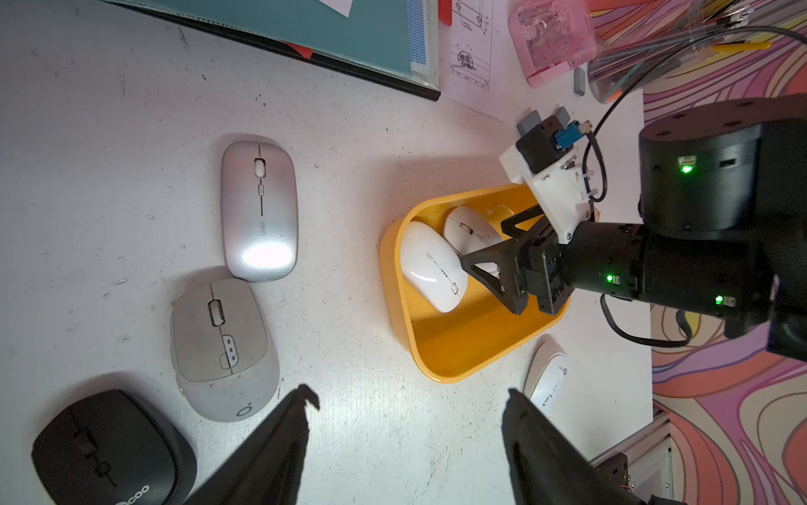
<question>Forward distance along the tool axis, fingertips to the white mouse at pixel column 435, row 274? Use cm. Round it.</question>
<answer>19 centimeters more.</answer>
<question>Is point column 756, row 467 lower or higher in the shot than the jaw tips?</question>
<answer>Point column 756, row 467 is lower in the shot.</answer>
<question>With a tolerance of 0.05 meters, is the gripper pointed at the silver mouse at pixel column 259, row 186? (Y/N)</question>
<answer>N</answer>
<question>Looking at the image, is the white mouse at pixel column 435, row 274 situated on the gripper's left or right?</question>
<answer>Confirmed: right.</answer>
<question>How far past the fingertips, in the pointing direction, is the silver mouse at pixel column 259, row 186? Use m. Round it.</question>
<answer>Estimated 0.16 meters.</answer>
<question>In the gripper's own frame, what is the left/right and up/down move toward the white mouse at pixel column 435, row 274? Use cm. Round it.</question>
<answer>It's 3 centimeters right and 7 centimeters down in the gripper's frame.</answer>
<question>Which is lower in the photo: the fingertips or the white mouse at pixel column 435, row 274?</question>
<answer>The fingertips are lower in the photo.</answer>
